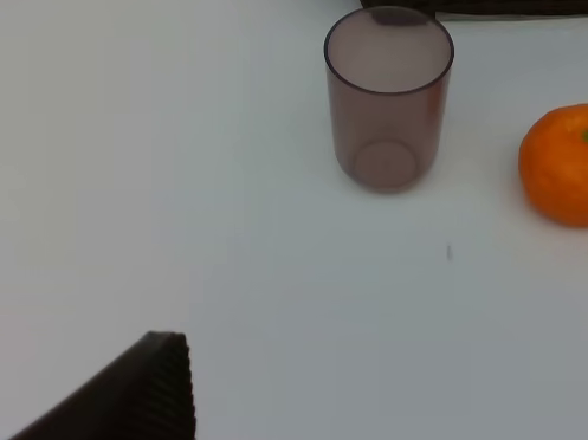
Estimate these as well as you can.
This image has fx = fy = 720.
If you slide a sheet of paper up over the printed photo from its bottom edge, which of the purplish cup near column 389, row 98 or the tangerine near column 586, row 165 gets hidden first?
The tangerine
If the image is read out row by row starting from the top, is the tangerine near column 586, row 165 reached after the purplish cup near column 389, row 98?
Yes
If this image were rotated 180 degrees, on which side of the purplish cup near column 389, row 98 would the tangerine near column 586, row 165 be, right or left?
Left
If I put my fingers on the left side of the purplish cup near column 389, row 98, from the camera's view, are they between the purplish cup near column 389, row 98 and the tangerine near column 586, row 165?
No
